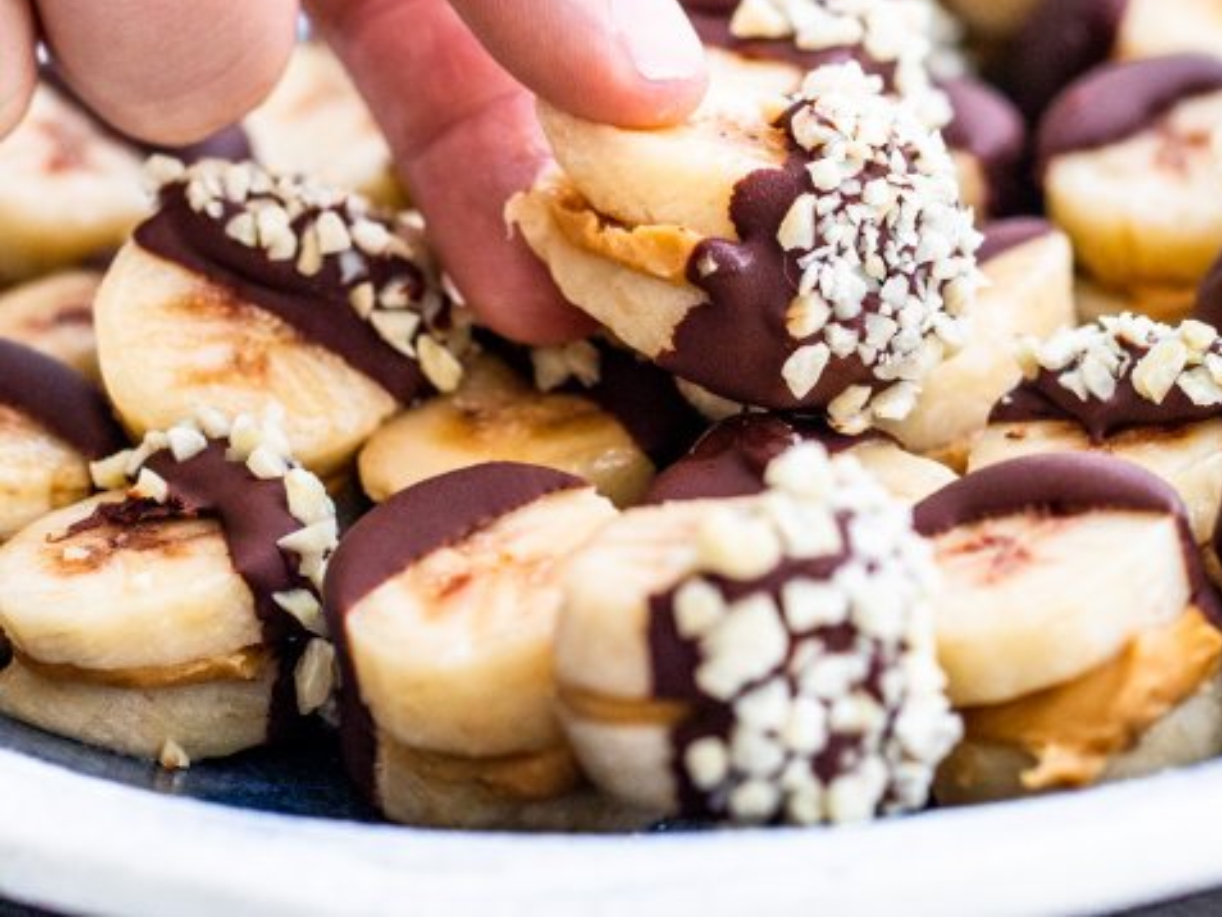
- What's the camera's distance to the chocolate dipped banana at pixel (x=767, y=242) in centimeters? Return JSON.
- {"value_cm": 26.6}
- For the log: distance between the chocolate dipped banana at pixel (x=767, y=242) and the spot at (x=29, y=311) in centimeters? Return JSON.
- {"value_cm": 8.6}
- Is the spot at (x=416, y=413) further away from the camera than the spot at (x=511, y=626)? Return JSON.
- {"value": true}
